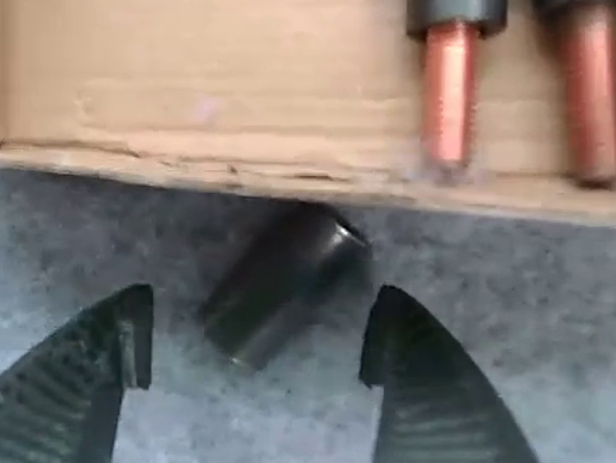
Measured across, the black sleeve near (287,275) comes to 2.1 centimetres.
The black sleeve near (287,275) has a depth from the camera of 13.7 centimetres.
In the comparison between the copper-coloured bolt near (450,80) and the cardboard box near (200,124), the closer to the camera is the copper-coloured bolt.
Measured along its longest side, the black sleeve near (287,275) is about 4.0 centimetres.
